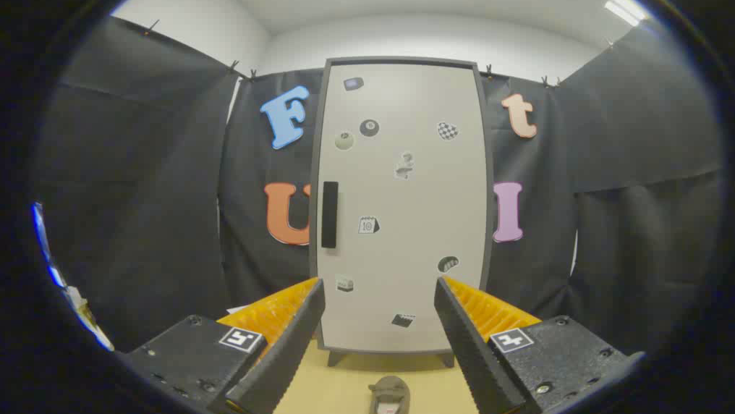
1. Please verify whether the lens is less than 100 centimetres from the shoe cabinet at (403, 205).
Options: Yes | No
Yes
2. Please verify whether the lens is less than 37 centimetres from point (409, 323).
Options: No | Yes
No
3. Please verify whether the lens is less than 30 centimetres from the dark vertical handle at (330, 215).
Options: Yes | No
No
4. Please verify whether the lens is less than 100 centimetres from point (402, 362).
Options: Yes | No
Yes
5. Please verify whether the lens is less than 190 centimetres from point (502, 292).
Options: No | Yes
Yes
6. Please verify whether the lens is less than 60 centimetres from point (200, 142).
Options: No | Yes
No
